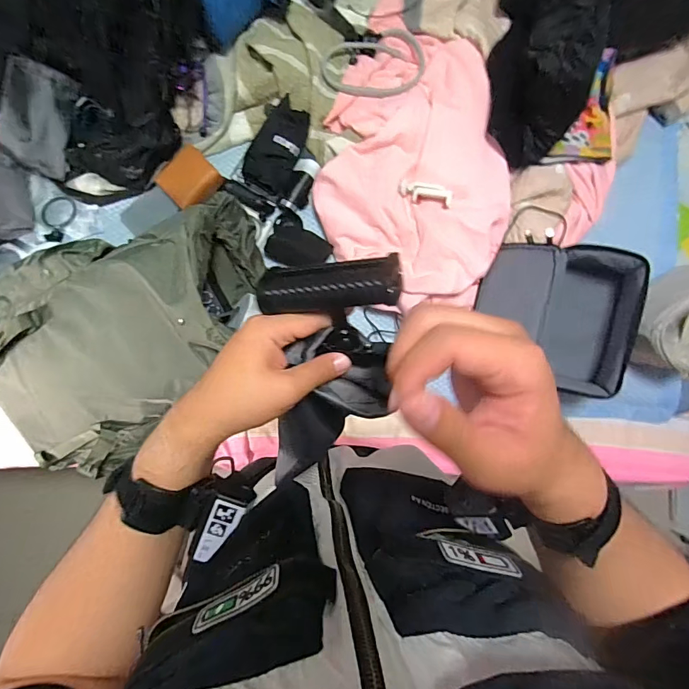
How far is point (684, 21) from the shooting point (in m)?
0.811

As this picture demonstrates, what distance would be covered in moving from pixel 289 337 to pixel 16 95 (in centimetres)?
79.3

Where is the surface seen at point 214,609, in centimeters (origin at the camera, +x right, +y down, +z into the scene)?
(-8.3, 16.9, 27.6)

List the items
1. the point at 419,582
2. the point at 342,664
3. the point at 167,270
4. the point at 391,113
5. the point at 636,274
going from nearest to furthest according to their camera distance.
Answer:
the point at 342,664 → the point at 419,582 → the point at 167,270 → the point at 636,274 → the point at 391,113

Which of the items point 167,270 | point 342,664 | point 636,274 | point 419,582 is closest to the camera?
point 342,664

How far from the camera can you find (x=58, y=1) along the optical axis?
65.2 cm

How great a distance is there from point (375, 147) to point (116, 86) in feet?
1.558

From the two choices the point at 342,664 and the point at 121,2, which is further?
the point at 121,2

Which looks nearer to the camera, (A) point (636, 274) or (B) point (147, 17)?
(B) point (147, 17)

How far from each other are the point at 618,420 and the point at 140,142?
1067mm

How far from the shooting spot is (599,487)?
0.255 metres

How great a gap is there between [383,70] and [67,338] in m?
0.777

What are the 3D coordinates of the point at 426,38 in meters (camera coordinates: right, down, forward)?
(0.167, -0.625, 0.840)

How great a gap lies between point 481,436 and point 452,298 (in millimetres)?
678

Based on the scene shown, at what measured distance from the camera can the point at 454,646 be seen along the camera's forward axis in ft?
0.761

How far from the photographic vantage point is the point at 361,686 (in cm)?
21.4

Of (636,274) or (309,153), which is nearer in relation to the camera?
(636,274)

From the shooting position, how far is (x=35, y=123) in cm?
75.1

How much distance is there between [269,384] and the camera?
31.2cm

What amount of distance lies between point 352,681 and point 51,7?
96.5 cm

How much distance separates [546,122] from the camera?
0.739 metres

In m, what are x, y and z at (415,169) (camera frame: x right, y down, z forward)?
(0.139, -0.342, 0.812)

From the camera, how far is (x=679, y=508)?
1466 millimetres
